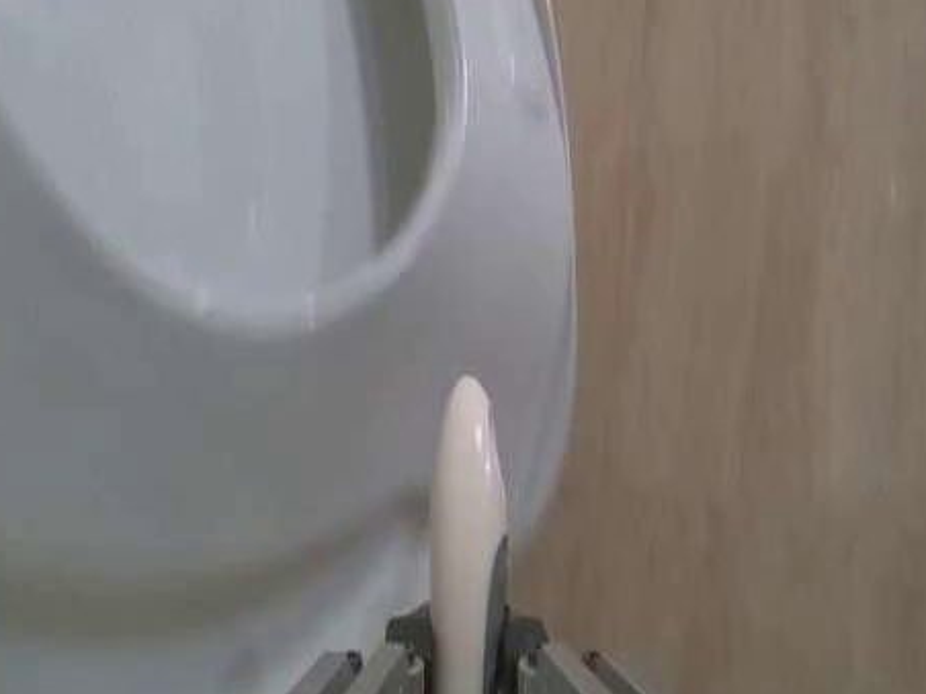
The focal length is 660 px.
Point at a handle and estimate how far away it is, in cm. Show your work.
Location: (468, 504)
Edges: (431, 545), (507, 545)
Size in the image = 507 - 431 = 76 px
Physical size: about 2.1 cm
Depth = focal length * physical size / size in the image = 660 * 2.1 / 76 = 18.2 cm
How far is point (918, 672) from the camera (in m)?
0.46
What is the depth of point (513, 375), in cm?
31.3
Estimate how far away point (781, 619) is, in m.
0.52
